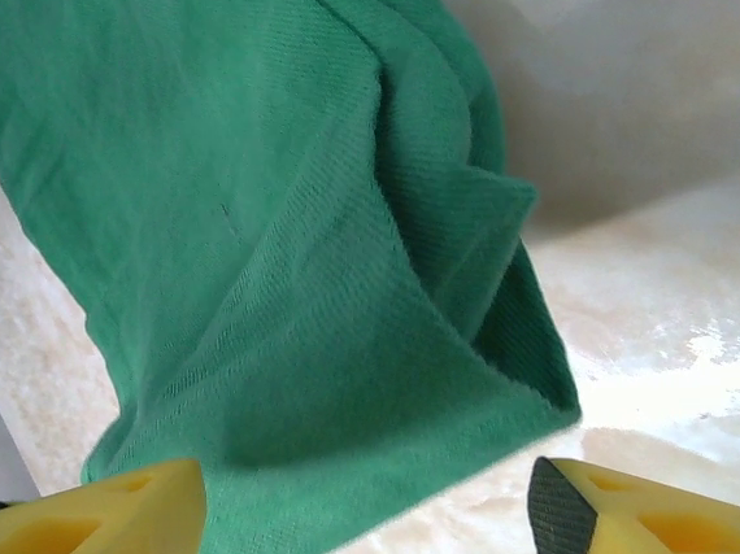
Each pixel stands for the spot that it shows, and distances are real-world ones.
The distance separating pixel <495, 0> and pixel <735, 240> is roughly 8.7 centimeters.
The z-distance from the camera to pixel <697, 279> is 13.0 centimeters.
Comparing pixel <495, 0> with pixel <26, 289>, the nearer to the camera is pixel <495, 0>.
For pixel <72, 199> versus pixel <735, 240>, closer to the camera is pixel <735, 240>.
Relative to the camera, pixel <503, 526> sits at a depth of 19.5 centimeters.
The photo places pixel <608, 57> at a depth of 12.7 centimeters.
